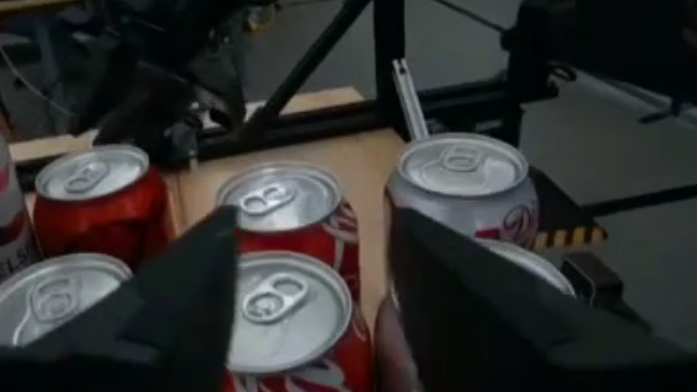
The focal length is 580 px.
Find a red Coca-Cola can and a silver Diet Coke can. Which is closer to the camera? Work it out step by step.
Red Coca-Cola can: at (103, 213), depth ≈ 26.3 cm
Silver Diet Coke can: at (462, 176), depth ≈ 23.7 cm
Comparison: 23.7 < 26.3
Closer to the camera: silver Diet Coke can
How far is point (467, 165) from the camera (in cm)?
24.4
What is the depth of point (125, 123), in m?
0.45
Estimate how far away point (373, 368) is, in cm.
18.3
